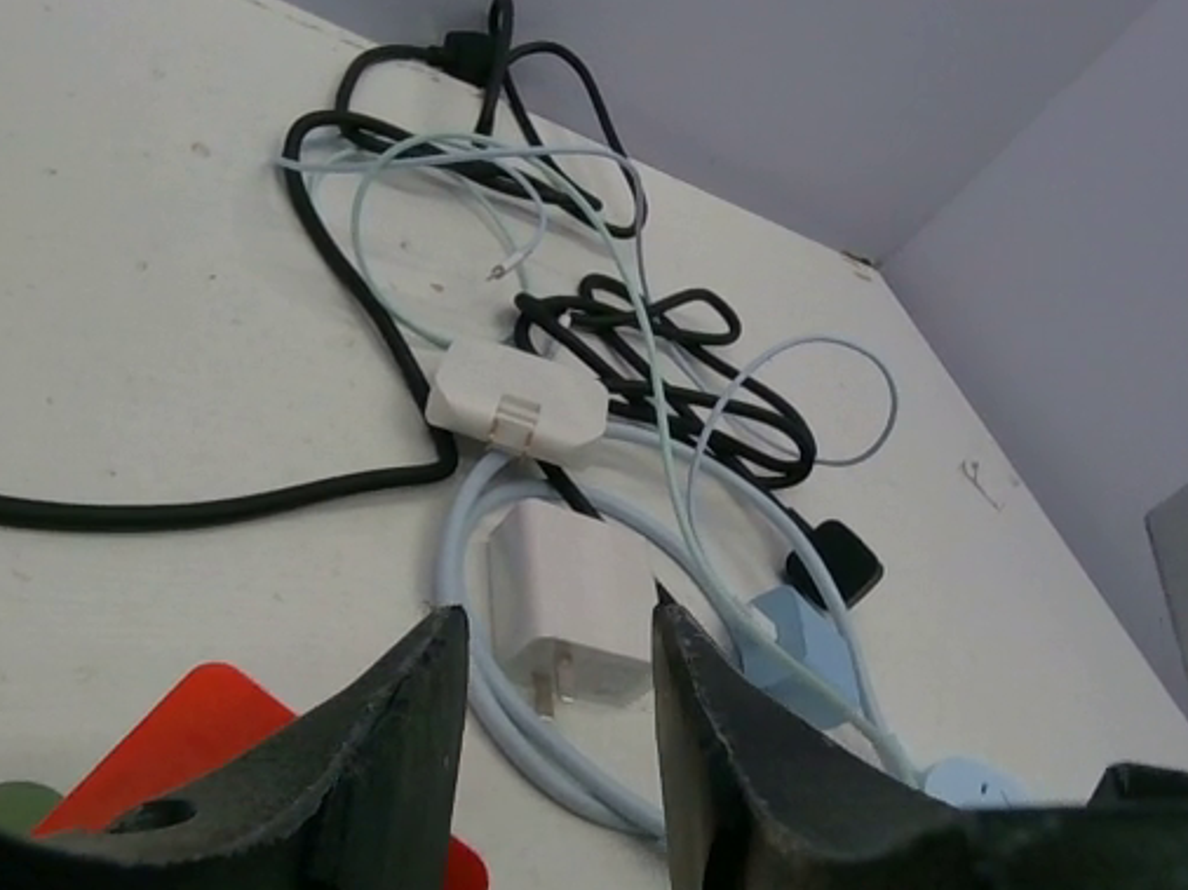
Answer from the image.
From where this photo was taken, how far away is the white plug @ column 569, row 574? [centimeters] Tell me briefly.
The white plug @ column 569, row 574 has a depth from the camera of 30.0 centimeters.
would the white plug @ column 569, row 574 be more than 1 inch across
yes
